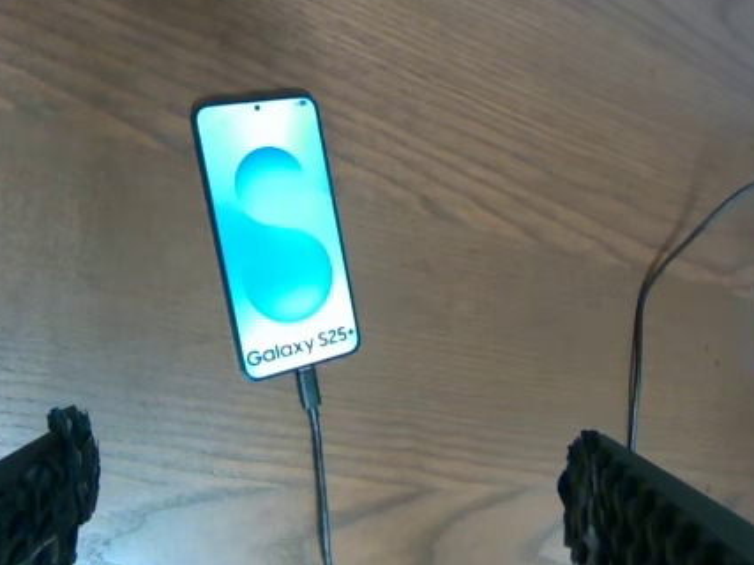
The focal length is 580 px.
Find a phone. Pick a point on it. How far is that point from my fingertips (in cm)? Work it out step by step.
Where the fingertips would meet: pixel (325, 467), depth ≈ 9.5 cm
Phone: pixel (258, 129), depth ≈ 32.5 cm
Forward = object depth − fingertip depth = 32.5 − 9.5 = 23.0 cm
Right of the fingertips ≈ -4.0 cm
Down from the fingertips ≈ -11.0 cm
Straight-line distance = √(forward² + right² + down²) = √(23.0² + (-4.0)² + (-11.0)²) = 25.8 cm
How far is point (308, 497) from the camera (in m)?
0.344
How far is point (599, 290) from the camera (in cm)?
45.1
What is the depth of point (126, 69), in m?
0.304
